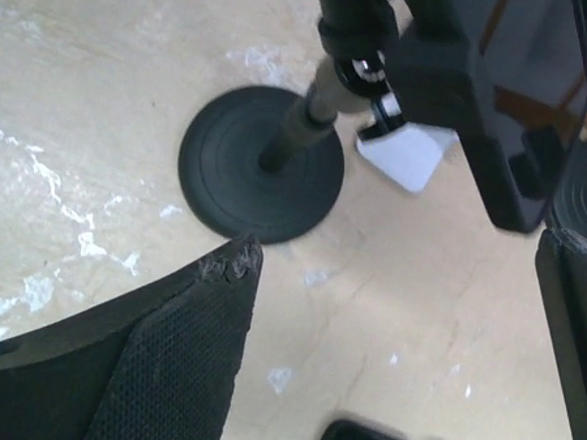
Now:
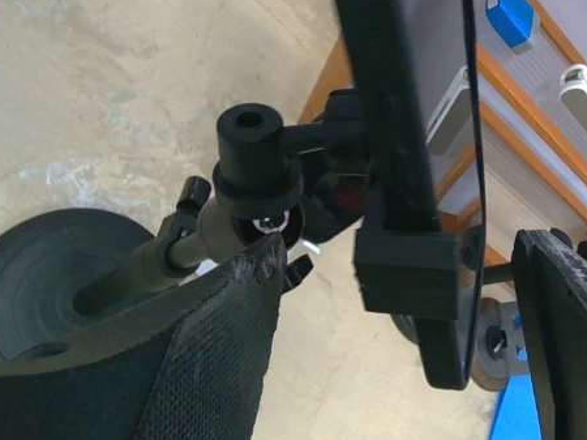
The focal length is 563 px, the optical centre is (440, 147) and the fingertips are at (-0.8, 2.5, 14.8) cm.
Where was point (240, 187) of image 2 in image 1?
[338, 29]
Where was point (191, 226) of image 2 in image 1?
[316, 82]
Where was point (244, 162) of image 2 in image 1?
[338, 5]
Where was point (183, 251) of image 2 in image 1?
[318, 107]
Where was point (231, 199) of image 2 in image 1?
[332, 40]
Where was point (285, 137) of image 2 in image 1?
out of view
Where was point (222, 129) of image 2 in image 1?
out of view
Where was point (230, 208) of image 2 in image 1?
[332, 50]
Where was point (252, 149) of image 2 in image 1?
out of view
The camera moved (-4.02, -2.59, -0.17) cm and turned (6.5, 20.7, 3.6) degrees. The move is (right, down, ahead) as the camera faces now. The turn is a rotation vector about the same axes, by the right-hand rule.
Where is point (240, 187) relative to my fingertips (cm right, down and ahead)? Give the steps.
In image 1: (338, 29)
Lens distortion: small
Without the rotation = (338, 29) rotated by (-6.5, -20.7, -3.6) degrees = (100, 97)
Shift in x = 100 - 240 = -140 px
Pixels from centre = 100 - 440 = -340 px
Depth = (focal length * move right - pixels from centre * move ahead) / shift = (563 * (-4.02) - (-340) * (-0.17)) / (-140) = (-2263.26 - 57.8) / (-140) = -2321.06 / (-140) = 16.6 cm
Right of the camera = (x - centre x) * depth / focal length = (240 - 440) * 16.6 / 563 = -5.9 cm
Down from the camera = (y - centre y) * depth / focal length = (187 - 147) * 16.6 / 563 = 1.2 cm
From the fingertips = (right, down, depth) - fingertips = (-5.9, 1.2, 16.6) - (-0.8, 2.5, 14.8) = (-5.1, -1.3, 1.8) cm
Between the fingers? no
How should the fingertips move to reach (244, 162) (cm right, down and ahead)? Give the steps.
In image 1: (338, 5)
Lens distortion: small
Without the rotation = (338, 5) rotated by (-6.5, -20.7, -3.6) degrees = (99, 71)
Shift in x = 99 - 244 = -145 px
Pixels from centre = 99 - 440 = -341 px
Depth = (focal length * move right - pixels from centre * move ahead) / shift = (563 * (-4.02) - (-341) * (-0.17)) / (-145) = (-2263.26 - 57.97) / (-145) = -2321.23 / (-145) = 16.0 cm
Right of the camera = (x - centre x) * depth / focal length = (244 - 440) * 16.0 / 563 = -5.6 cm
Down from the camera = (y - centre y) * depth / focal length = (162 - 147) * 16.0 / 563 = 0.4 cm
From the fingertips = (right, down, depth) - fingertips = (-5.6, 0.4, 16.0) - (-0.8, 2.5, 14.8) = (-4.8, -2.1, 1.2) cm
Between the fingers? no
